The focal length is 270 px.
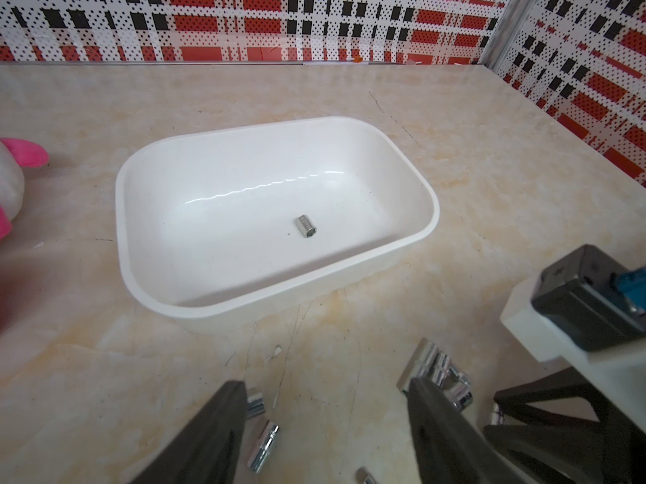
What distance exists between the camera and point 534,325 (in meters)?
0.13

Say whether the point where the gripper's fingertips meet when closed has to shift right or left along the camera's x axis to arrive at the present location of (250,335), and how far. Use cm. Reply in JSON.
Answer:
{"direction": "left", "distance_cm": 5.8}

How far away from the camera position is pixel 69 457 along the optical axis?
0.536 ft

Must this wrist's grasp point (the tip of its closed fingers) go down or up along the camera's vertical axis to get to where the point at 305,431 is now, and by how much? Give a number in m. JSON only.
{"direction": "down", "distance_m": 0.072}

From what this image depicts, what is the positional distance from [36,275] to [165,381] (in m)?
0.14

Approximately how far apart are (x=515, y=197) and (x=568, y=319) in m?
0.31

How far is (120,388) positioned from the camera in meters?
0.19

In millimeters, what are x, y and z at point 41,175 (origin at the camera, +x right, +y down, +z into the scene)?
(-282, -63, 275)

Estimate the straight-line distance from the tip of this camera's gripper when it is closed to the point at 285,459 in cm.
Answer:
11.7

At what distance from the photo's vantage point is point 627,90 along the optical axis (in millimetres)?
491

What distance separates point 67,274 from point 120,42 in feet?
1.41

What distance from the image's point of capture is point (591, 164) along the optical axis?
457 mm

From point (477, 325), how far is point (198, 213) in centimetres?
28.5

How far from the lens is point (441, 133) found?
0.44 metres

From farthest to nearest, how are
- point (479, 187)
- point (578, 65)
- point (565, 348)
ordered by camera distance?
point (578, 65) > point (479, 187) > point (565, 348)

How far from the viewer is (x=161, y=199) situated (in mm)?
248

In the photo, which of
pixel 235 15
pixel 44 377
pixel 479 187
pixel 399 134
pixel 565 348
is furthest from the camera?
pixel 235 15

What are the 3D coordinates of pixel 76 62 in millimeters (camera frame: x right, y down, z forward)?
(-383, -262, 424)

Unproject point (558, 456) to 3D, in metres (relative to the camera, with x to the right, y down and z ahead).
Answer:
(0.129, 0.110, 0.148)

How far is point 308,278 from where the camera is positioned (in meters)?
0.18

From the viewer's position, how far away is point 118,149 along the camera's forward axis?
31.3 cm

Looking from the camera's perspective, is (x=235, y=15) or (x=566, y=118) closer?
(x=235, y=15)

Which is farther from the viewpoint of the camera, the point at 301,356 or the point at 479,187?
the point at 479,187

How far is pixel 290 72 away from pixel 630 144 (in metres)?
0.65

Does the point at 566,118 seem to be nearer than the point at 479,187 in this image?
No

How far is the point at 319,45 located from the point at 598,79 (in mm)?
557

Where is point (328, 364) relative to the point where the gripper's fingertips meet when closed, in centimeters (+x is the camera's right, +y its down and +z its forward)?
(0.3, 4.0, 11.8)
